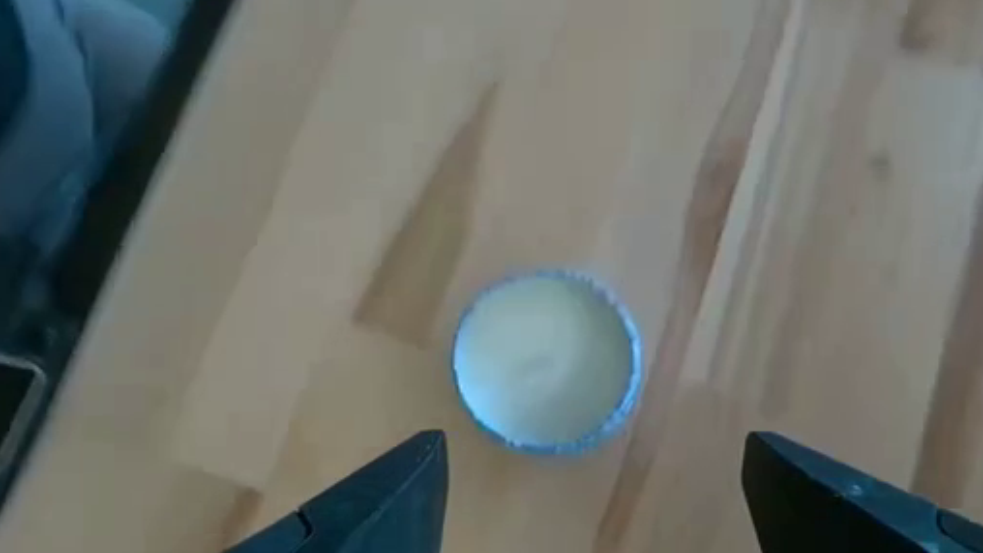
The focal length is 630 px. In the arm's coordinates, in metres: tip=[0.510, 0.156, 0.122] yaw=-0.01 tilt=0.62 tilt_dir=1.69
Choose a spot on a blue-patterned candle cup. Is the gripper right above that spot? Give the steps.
Blue-patterned candle cup: pixel (546, 354)
Going straight down, the gripper lands at: (610, 484)
Error right in the image ≈ -0.019 m
Error up in the image ≈ 0.040 m
Image right, in the arm's axes = (cos(yaw), sin(yaw)) = (cos(-0.01), sin(-0.01)) = (1.000, -0.010)
Image up, in the arm's axes = (-sin(yaw), cos(yaw)) = (0.010, 1.000)
Move = error right × image right + error up × image up = -0.019 × (1.000, -0.010) + 0.040 × (0.010, 1.000) = (-0.019, 0.040) m
Goal = tip + move = (0.510, 0.156) + (-0.019, 0.040) = (0.491, 0.196) m
Distance to move = √((-0.019)² + 0.040²) = 0.044 m
Lined up (within 0.02 m)? 0.044 ≥ 0.02, so no
